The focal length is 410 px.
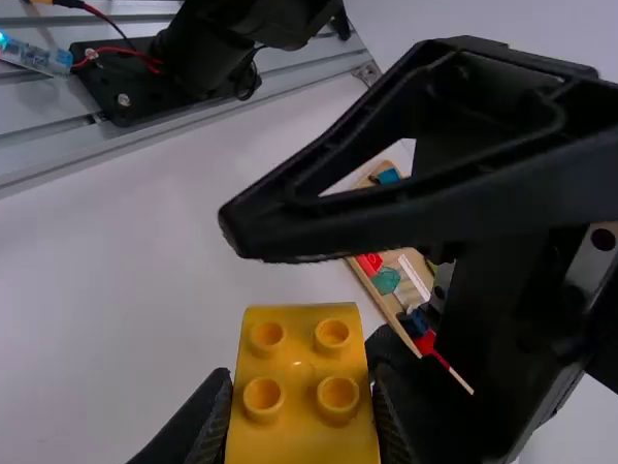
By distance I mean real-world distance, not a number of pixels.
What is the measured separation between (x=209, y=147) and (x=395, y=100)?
0.354 metres

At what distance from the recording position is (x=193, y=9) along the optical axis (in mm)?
311

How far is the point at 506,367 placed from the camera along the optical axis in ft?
0.415

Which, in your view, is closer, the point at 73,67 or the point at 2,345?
the point at 2,345

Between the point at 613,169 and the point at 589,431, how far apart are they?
75.7cm

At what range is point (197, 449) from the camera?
0.062m

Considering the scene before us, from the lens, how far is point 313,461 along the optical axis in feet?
0.259

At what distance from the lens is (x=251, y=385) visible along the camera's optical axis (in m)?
0.087

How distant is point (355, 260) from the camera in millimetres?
503

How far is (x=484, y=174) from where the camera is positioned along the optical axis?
72 mm

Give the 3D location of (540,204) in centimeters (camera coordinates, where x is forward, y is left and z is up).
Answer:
(7.2, -4.1, 0.5)

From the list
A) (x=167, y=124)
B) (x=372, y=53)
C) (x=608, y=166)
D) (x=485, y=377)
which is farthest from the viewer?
(x=372, y=53)

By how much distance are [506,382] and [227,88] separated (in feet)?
1.183

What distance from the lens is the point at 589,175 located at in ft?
0.231

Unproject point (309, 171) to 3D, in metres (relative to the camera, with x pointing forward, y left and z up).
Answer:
(0.084, 0.000, 0.012)

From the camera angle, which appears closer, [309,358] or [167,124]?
[309,358]

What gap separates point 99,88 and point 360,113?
277 mm

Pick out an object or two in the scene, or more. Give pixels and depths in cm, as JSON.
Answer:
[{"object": "yellow block", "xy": [301, 404], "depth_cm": 8.7}]
